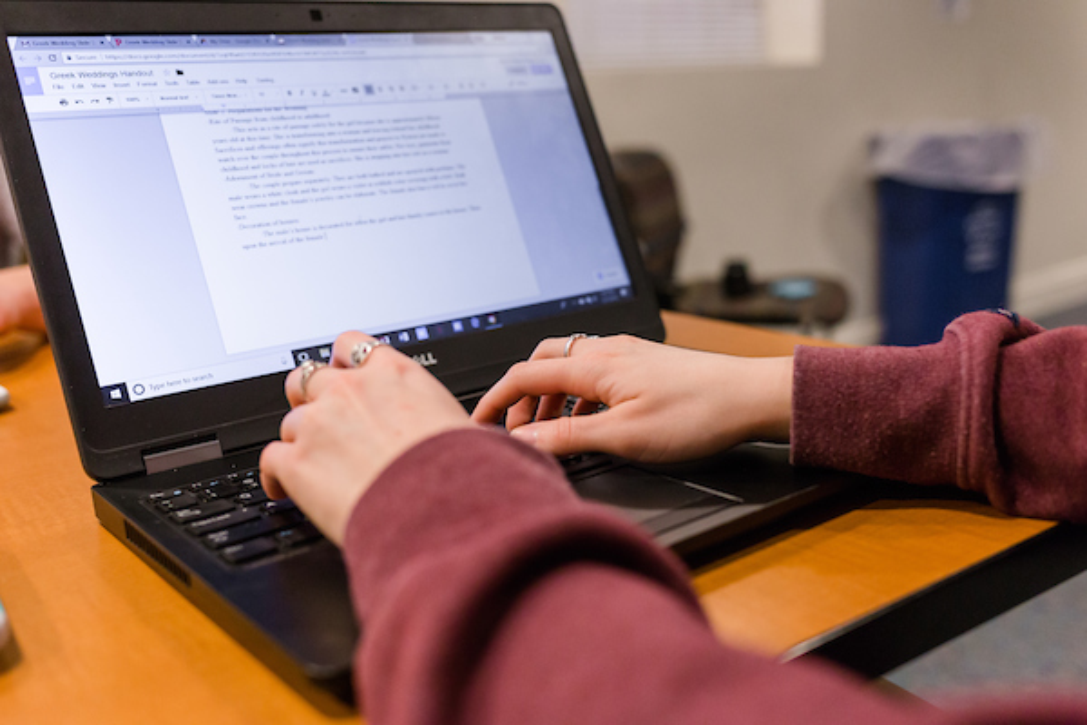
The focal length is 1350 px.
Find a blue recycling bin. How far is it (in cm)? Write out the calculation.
Position in the image: (941, 256)
Endpoints: (897, 343), (971, 191)
Apparent size = sqrt((971 - 897)^2 + (343 - 191)^2) = 169 px
Real size: about 33.0 cm
Depth = focal length * real size / apparent size = 1350 * 33.0 / 169 = 263.6 cm
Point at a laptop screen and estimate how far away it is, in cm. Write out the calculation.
Position in the image: (307, 194)
Endpoints: (51, 194), (600, 194)
Apparent size = 600 - 51 = 549 px
Real size: about 32.2 cm
Depth = focal length * real size / apparent size = 1350 * 32.2 / 549 = 79.2 cm
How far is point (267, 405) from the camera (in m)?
0.753
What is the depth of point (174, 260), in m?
0.741
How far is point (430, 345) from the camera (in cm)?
82.1
